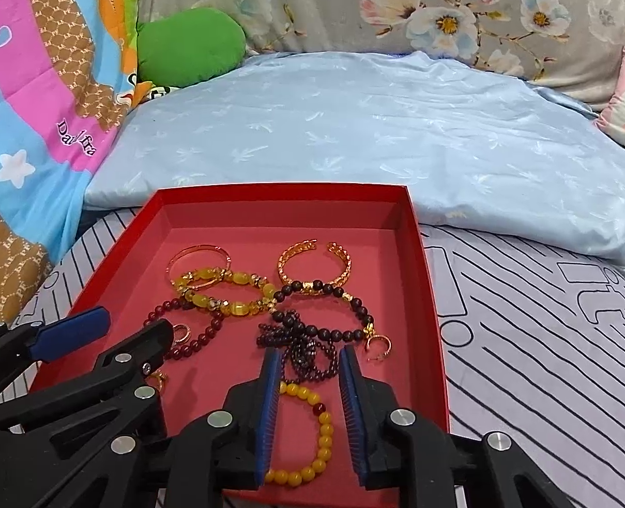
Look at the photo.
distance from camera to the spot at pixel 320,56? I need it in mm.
829 mm
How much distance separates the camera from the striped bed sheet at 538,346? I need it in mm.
189 mm
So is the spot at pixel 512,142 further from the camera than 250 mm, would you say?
yes
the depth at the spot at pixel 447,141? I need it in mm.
376 mm
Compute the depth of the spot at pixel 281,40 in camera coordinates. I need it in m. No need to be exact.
0.85 m
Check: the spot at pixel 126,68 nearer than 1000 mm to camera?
yes
